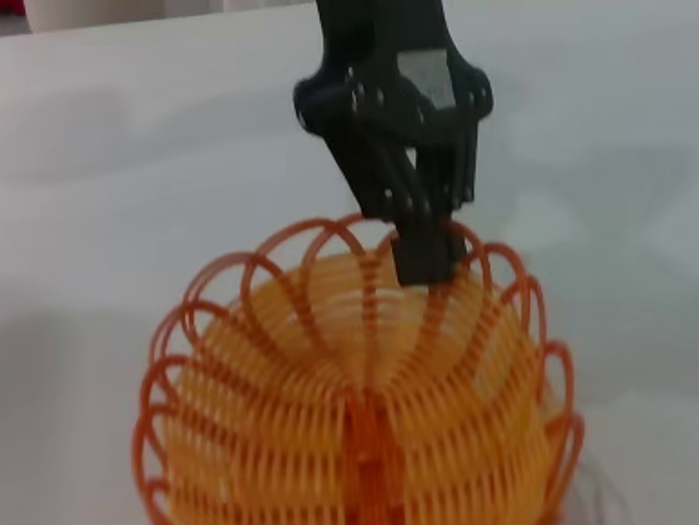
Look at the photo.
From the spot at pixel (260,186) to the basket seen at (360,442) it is 23 cm.
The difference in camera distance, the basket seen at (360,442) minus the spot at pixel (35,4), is -199 cm.
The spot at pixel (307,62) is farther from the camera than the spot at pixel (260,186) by 16 cm.
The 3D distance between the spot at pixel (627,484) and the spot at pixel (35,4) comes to 222 cm.
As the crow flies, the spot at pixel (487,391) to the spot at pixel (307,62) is 40 cm.
